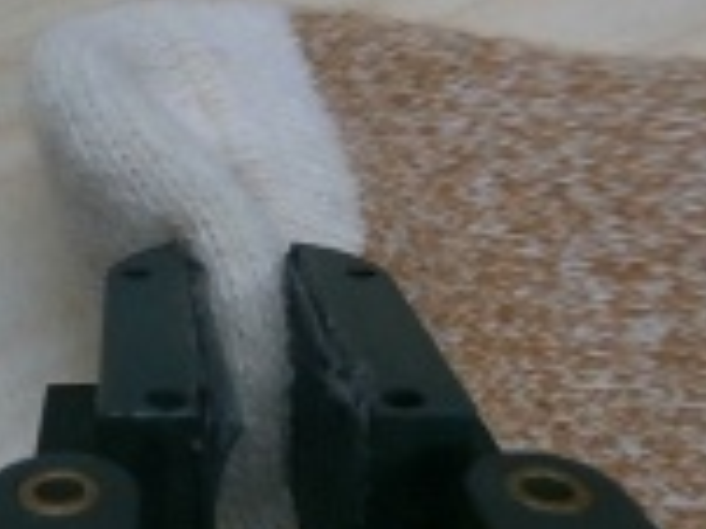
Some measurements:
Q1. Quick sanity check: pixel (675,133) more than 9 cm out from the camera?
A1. yes

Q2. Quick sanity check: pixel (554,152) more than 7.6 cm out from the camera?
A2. yes

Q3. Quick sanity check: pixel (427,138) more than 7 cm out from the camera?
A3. yes

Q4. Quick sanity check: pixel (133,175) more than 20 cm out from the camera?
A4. no

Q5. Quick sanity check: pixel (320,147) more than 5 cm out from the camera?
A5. yes

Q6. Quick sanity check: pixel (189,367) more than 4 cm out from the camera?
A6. yes

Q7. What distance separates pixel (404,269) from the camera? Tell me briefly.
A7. Close to 13.0 cm.

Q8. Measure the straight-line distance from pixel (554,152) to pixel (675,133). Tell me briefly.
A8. About 1.9 cm, straight-line.

